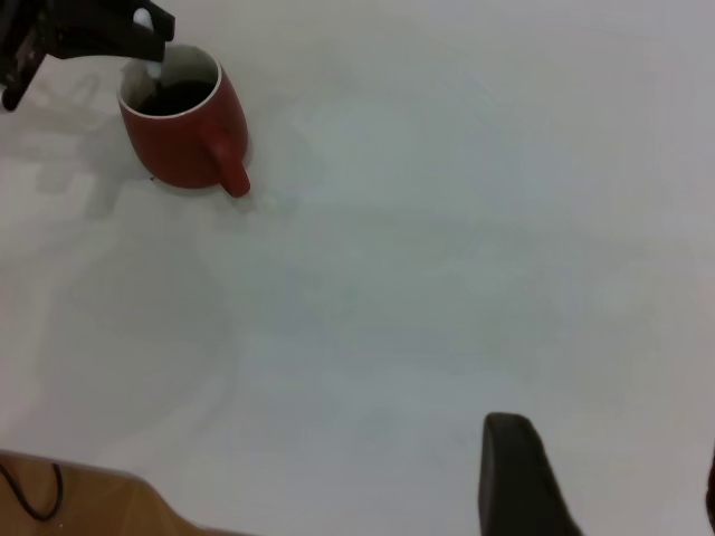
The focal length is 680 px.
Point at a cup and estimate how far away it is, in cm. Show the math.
Location: (184, 139)
Edges: (133, 148), (241, 107)
Apparent span = sqrt((241 - 133)^2 + (148 - 107)^2) = 116 px
Real span: about 9.5 cm
Distance from the camera = focal length * real span / apparent span = 680 * 9.5 / 116 = 55.7 cm
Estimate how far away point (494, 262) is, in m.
0.55
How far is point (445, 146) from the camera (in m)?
0.61
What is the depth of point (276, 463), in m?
0.47
